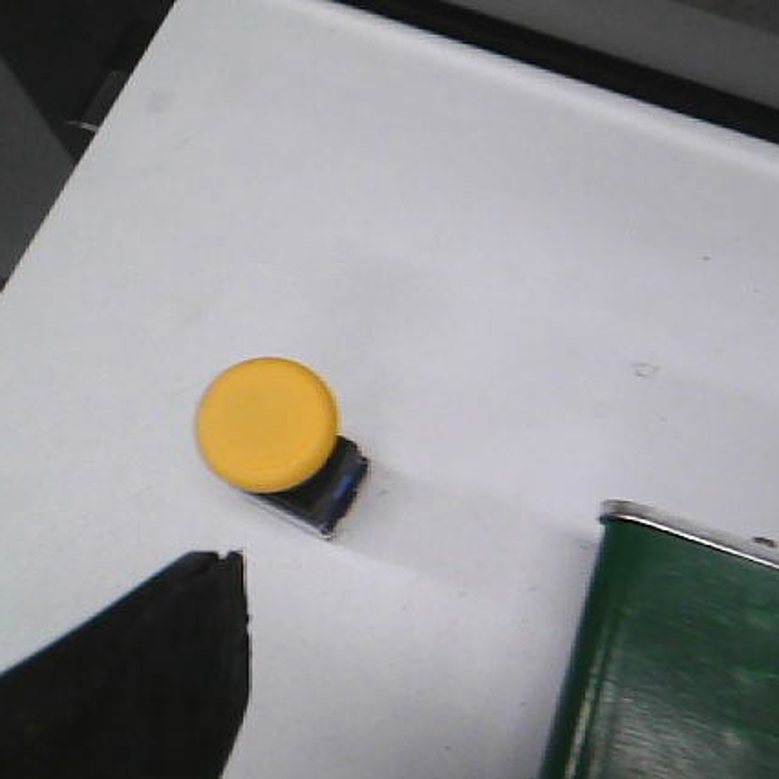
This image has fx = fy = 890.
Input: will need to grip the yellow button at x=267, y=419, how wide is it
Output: 3.7 centimetres, roughly.
